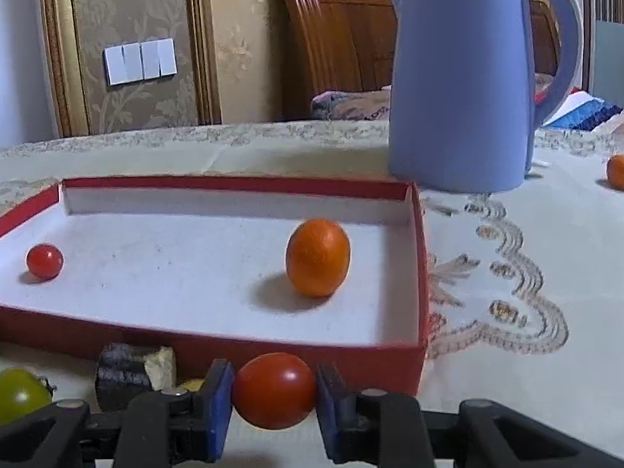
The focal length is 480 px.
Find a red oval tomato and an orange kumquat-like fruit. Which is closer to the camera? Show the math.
Red oval tomato: pixel (274, 389), depth ≈ 12.7 cm
Orange kumquat-like fruit: pixel (317, 257), depth ≈ 26.2 cm
Comparison: 12.7 < 26.2
Answer: red oval tomato
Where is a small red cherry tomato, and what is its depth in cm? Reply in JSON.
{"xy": [45, 261], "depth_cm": 31.6}
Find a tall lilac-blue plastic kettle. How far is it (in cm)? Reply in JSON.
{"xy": [461, 86], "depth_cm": 39.5}
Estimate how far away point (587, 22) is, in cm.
258.5
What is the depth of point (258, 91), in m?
1.299
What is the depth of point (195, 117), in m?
1.181
